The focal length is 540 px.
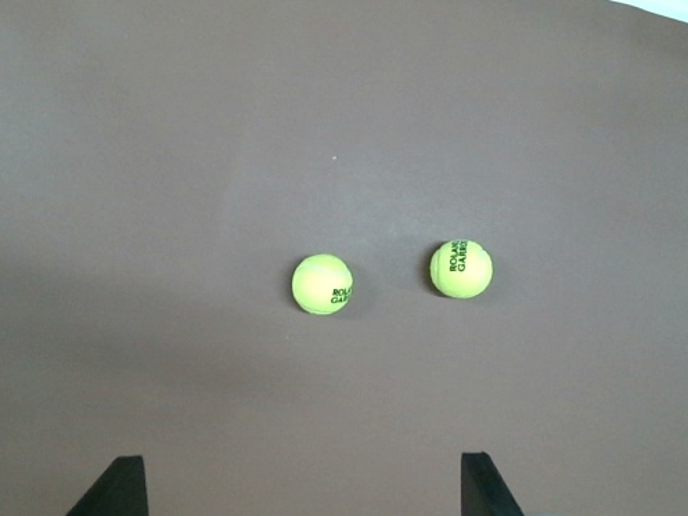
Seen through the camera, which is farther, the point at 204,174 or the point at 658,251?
the point at 658,251

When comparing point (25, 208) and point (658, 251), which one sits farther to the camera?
point (658, 251)

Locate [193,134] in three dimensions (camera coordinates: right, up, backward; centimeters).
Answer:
(-17.5, 14.2, -62.0)

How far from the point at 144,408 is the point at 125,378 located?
42 millimetres

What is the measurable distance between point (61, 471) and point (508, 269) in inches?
22.80

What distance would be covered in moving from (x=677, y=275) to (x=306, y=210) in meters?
0.47

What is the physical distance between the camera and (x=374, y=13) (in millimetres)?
636

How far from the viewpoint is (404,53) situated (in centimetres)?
63.9

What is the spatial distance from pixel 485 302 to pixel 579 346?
0.434 feet

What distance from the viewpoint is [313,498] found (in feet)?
2.08

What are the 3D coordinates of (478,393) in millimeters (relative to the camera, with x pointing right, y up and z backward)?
(163, -165, -649)

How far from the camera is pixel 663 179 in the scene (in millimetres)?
665

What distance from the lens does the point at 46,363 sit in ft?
2.00

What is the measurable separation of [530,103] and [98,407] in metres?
0.63

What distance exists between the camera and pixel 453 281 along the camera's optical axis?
0.59 m

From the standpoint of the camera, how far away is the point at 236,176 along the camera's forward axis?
0.62 m

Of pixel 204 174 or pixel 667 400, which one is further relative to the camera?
pixel 667 400

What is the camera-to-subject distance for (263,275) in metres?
0.63

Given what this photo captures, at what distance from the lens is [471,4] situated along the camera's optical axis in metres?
0.65

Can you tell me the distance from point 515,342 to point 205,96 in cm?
47.1

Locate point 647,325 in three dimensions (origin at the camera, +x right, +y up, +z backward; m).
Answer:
(0.378, -0.085, -0.665)
